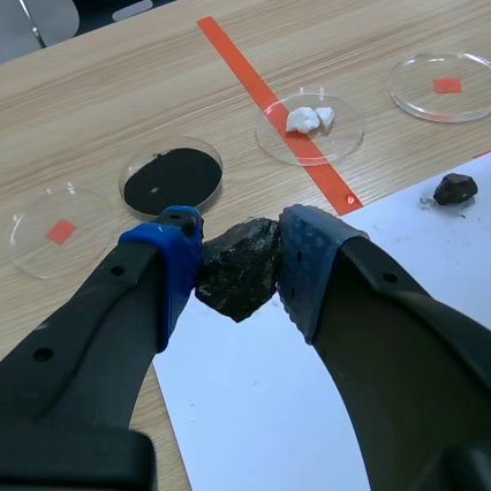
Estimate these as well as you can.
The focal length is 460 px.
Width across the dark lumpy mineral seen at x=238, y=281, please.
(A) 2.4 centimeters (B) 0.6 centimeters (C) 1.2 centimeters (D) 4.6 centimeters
A

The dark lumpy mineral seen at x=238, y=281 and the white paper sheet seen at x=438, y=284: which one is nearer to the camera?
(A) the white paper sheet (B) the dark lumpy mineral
B

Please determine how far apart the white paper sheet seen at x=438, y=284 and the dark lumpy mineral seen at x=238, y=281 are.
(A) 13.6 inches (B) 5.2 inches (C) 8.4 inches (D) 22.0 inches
C

